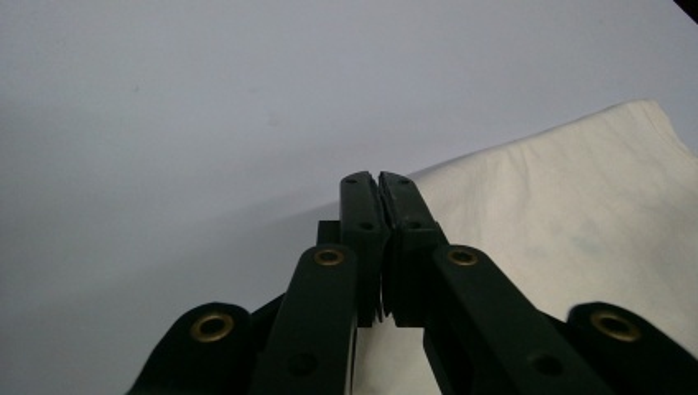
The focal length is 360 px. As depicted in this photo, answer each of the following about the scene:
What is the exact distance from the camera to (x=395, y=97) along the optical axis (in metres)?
0.201

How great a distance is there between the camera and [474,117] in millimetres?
210

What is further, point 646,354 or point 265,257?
point 265,257

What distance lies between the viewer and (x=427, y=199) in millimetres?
176

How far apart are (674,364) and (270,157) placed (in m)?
0.148

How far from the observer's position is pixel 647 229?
0.205 meters

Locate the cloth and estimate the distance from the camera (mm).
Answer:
(558, 239), 186 mm

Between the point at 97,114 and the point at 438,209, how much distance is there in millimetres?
161

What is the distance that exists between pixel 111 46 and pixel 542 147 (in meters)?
0.240

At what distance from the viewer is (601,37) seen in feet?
0.943

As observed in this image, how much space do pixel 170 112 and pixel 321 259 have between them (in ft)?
0.418

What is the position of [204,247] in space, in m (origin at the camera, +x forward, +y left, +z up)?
(0.142, 0.057, -0.020)

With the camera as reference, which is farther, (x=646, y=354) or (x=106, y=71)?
(x=106, y=71)

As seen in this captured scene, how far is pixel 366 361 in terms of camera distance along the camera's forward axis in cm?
13.8

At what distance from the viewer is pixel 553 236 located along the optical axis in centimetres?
18.6

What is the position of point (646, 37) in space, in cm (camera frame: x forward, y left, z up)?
(30.6, -25.9, 13.8)

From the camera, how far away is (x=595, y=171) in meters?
0.215

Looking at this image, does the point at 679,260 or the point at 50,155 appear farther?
the point at 679,260
